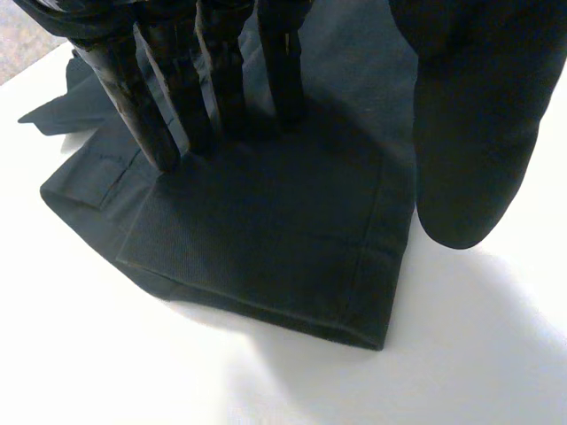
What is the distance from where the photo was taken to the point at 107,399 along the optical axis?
25.1 centimetres

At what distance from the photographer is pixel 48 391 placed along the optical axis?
0.262 m

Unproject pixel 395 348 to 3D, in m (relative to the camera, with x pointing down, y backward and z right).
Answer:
(0.088, -0.229, 0.074)

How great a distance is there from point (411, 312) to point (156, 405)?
0.622ft

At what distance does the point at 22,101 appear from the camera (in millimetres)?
567

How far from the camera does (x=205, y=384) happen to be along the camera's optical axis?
0.795 feet

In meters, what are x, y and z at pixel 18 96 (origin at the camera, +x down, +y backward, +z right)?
(-0.204, -0.589, -0.455)

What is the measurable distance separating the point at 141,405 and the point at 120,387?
23mm

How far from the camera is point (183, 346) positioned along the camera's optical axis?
25.9 cm

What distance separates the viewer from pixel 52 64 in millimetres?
630

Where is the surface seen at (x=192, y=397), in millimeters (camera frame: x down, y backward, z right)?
(126, -240, -64)

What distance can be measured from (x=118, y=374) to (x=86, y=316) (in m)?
0.062

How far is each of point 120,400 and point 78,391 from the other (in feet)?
0.122

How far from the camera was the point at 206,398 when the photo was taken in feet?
0.779

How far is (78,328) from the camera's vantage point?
284 mm

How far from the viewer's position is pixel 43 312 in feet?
0.976
